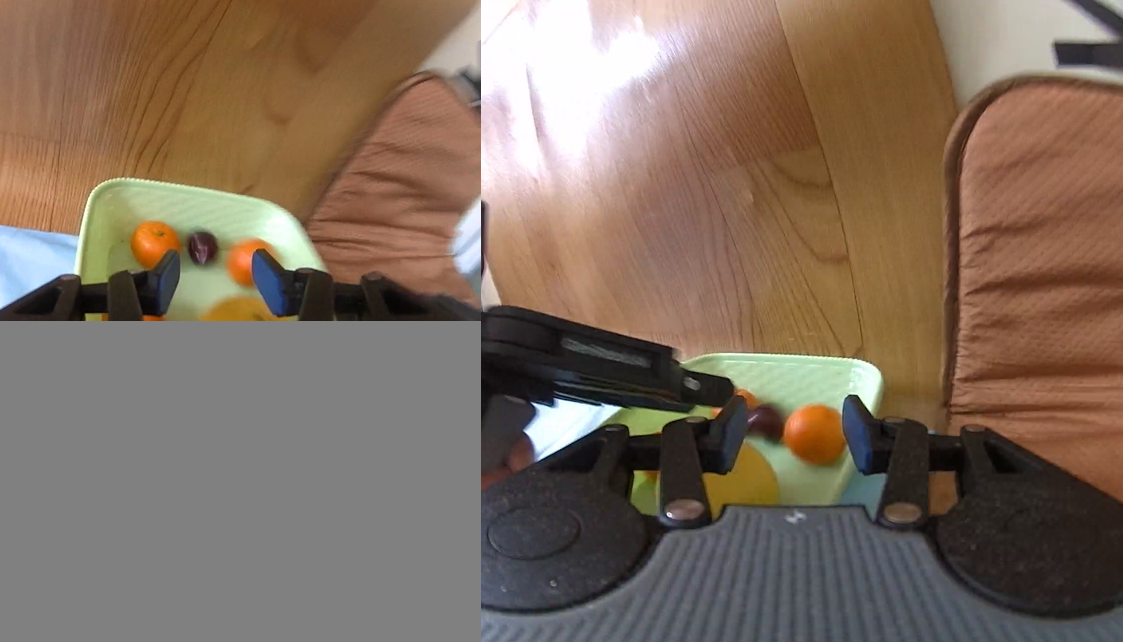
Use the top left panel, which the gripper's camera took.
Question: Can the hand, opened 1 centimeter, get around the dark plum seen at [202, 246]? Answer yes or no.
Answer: no

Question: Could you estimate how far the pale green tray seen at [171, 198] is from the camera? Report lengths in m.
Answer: Close to 0.238 meters.

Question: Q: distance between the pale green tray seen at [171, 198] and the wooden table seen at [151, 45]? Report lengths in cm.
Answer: I'd say 11.6 centimeters.

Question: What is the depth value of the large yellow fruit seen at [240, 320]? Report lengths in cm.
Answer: Looks like 15.3 centimeters.

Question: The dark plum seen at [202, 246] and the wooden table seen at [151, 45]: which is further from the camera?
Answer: The dark plum lies farther out.

